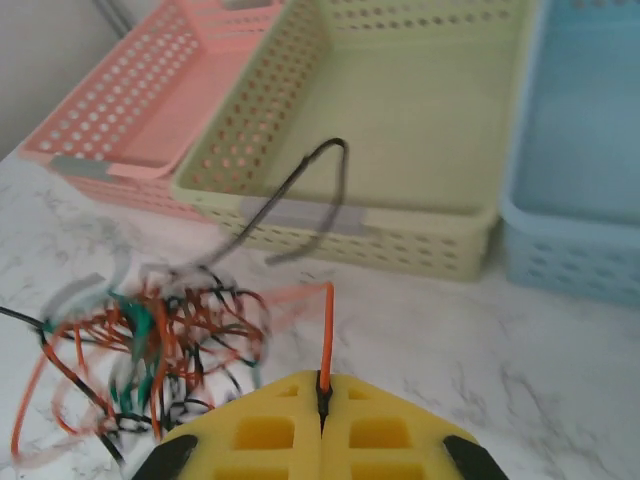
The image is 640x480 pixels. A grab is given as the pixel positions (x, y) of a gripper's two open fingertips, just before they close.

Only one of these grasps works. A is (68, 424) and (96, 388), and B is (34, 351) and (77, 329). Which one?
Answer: B

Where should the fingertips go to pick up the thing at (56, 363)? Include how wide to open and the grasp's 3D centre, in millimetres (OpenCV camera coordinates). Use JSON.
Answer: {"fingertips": [[51, 383], [92, 340]], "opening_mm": 43, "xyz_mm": [-202, 97, 319]}

